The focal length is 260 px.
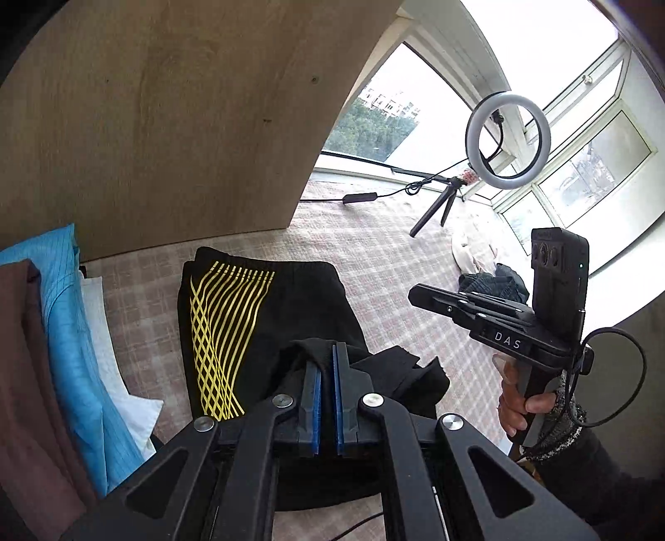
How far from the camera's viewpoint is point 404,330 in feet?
1.500

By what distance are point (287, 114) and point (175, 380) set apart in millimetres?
320

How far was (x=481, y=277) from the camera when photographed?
0.572 metres

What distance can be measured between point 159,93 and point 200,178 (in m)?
0.114

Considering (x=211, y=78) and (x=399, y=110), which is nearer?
(x=211, y=78)

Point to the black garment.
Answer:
(291, 300)

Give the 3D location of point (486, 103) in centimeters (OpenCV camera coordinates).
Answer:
(31.2, -35.3, 34.8)

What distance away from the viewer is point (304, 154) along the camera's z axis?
0.296 metres

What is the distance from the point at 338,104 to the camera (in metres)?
0.255

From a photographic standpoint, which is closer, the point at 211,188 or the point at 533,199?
the point at 211,188

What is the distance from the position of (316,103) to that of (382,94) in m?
0.265

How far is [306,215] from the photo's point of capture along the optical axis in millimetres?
465

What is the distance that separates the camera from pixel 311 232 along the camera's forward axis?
17.81 inches

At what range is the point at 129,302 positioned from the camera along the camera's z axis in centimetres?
23.8

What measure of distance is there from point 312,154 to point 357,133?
0.861 feet

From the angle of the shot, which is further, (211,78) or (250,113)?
(250,113)

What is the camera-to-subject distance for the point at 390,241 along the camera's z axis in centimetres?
56.7

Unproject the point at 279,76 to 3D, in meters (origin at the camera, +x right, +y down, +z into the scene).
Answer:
(-0.050, -0.203, 0.192)
